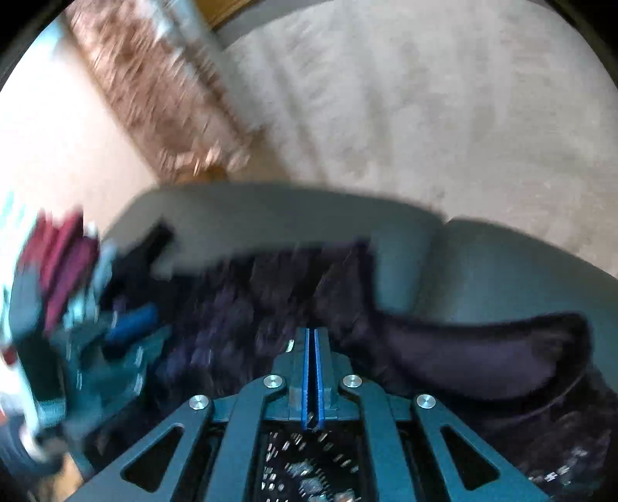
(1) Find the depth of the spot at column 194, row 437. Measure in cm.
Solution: 4.8 cm.
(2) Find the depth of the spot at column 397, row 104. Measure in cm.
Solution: 27.3 cm.
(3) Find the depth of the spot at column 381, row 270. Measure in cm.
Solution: 18.8 cm.
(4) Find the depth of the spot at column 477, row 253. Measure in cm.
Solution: 16.7 cm.
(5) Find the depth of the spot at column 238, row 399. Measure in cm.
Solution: 6.5 cm.
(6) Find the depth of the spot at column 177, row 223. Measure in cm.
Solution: 34.0 cm.
